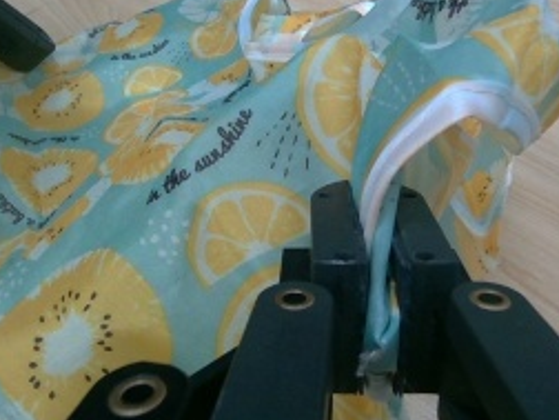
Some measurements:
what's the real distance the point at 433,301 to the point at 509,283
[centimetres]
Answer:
About 15.6 cm apart.
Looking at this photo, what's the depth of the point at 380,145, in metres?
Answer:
Depth: 0.093 m.
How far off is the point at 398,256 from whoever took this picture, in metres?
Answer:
Looks like 0.082 m.
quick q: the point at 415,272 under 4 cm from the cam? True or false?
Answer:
false
